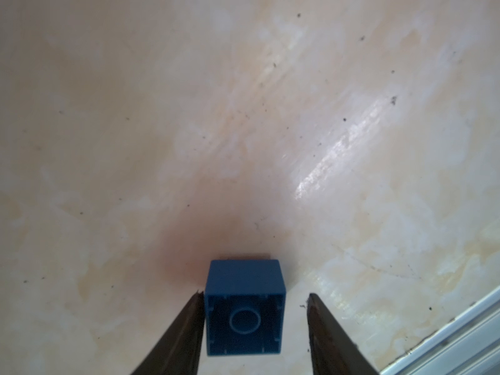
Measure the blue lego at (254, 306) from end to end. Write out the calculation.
Physical size ≈ 3.1 cm
Edges: (205, 308), (284, 305)
Size in the image = √((284 − 205)² + (308 − 305)²) = 79 px
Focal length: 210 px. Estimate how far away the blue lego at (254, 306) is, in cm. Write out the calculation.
Depth = focal length × physical size / size in the image = 210 × 3.1 / 79 = 8.2 cm
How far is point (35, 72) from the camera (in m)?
0.075
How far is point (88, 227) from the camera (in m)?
0.094
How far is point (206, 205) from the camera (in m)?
0.094
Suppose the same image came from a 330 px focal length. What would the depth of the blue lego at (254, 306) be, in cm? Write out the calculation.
Depth = focal length × physical size / size in the image = 330 × 3.1 / 79 = 12.9 cm
